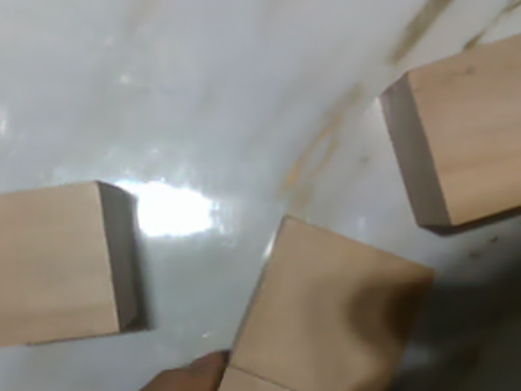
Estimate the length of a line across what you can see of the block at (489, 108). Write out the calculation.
True size ≈ 5.8 cm
Opposite edges: (472, 51), (520, 205)
Size in the image = √((520 − 472)² + (205 − 51)²) = 161 px
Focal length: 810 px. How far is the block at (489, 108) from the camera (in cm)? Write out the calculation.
Distance = focal length × true size / size in the image = 810 × 5.8 / 161 = 29.2 cm
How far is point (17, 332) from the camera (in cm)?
30.8
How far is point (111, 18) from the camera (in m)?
0.36
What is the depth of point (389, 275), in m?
0.30
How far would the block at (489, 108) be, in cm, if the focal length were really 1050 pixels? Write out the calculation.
Distance = focal length × true size / size in the image = 1050 × 5.8 / 161 = 37.8 cm
